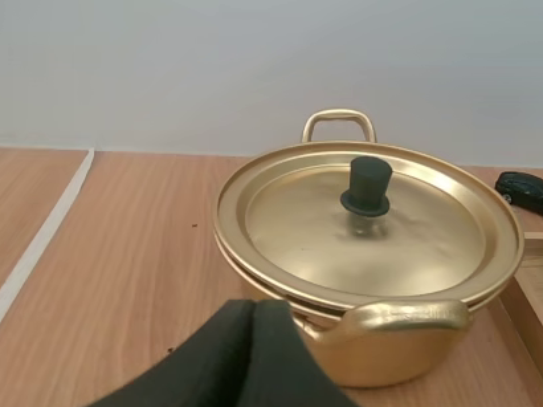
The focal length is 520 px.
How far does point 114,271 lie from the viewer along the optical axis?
351 millimetres

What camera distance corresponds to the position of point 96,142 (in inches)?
19.49

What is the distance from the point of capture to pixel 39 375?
0.28 meters

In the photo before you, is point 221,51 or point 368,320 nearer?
point 368,320

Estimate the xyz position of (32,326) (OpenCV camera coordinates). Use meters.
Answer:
(-0.137, 0.071, 0.308)

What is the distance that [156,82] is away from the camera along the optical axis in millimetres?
462

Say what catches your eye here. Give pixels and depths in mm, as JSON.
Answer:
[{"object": "pot", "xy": [436, 353], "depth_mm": 260}]

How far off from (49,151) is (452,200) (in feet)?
1.21

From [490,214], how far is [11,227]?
0.33 meters

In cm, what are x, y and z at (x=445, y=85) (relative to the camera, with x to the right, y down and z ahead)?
(16.0, -10.8, 46.0)

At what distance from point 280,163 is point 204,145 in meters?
0.17

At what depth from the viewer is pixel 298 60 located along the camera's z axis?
0.45 m

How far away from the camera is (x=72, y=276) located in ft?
1.13

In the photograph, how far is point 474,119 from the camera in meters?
0.48

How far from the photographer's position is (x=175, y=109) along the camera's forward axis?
47.6 centimetres

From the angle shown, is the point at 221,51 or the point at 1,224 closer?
the point at 1,224

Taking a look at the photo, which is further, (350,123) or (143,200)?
(350,123)

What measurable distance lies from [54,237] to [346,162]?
214mm
